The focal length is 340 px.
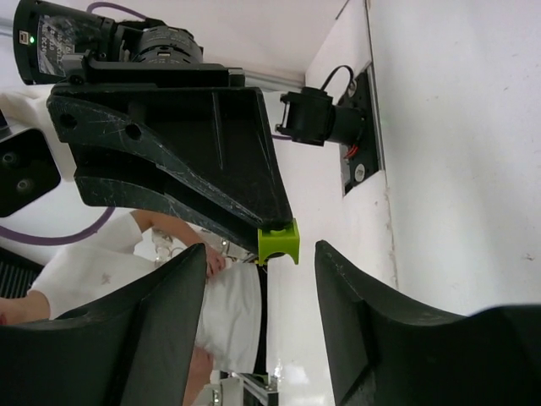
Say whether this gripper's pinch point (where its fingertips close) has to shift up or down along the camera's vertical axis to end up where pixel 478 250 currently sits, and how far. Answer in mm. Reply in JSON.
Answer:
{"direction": "down", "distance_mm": 27}

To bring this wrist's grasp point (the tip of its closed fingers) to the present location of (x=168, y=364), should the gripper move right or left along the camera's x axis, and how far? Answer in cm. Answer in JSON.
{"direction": "left", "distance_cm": 2.4}

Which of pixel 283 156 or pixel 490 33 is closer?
pixel 490 33

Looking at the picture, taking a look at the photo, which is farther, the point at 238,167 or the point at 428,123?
the point at 428,123

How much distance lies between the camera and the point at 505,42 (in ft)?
1.072

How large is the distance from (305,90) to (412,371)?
506 mm

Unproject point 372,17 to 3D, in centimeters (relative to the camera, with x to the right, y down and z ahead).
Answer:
(17.6, -33.0, 58.2)

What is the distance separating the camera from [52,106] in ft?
0.496

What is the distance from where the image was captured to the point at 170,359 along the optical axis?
96 millimetres

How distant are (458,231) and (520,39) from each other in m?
0.194

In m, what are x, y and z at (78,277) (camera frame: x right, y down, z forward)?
(-0.534, 0.197, 0.913)

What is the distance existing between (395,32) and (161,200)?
492 mm

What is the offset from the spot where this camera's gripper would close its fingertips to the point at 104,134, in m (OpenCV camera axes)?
(-0.075, -0.053, 0.010)

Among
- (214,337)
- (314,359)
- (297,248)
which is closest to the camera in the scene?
(297,248)

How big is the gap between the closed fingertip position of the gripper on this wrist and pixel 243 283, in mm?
905

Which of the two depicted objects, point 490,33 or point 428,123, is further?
point 428,123

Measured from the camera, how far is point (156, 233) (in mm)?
1026

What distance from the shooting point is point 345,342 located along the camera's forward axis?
0.090 m

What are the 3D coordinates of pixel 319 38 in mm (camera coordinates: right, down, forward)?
(109, -388, 773)

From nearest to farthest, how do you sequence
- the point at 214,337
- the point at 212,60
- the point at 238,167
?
the point at 238,167 → the point at 212,60 → the point at 214,337

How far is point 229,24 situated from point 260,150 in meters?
0.687

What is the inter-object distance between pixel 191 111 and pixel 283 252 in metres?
0.090

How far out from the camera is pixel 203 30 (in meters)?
0.746

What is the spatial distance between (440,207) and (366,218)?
156 millimetres

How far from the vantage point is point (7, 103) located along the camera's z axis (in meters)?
0.172

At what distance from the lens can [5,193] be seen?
0.178m

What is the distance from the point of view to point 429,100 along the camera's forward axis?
1.392ft
